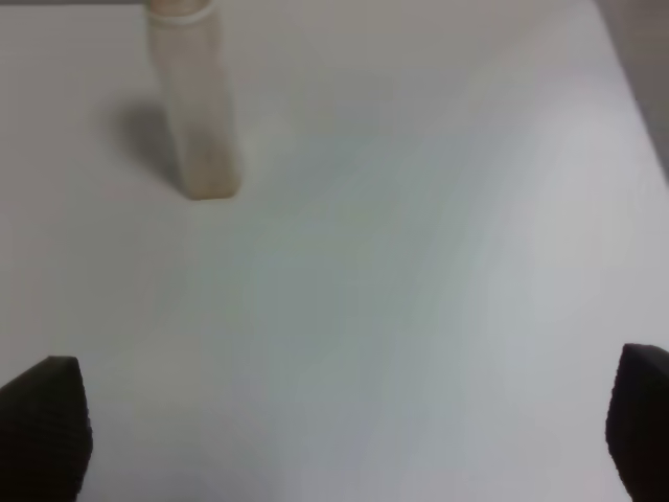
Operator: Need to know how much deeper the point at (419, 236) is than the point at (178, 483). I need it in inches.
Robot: 4.6 in.
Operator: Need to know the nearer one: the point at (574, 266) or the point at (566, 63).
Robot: The point at (574, 266).
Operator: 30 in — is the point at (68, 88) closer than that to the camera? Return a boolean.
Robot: True
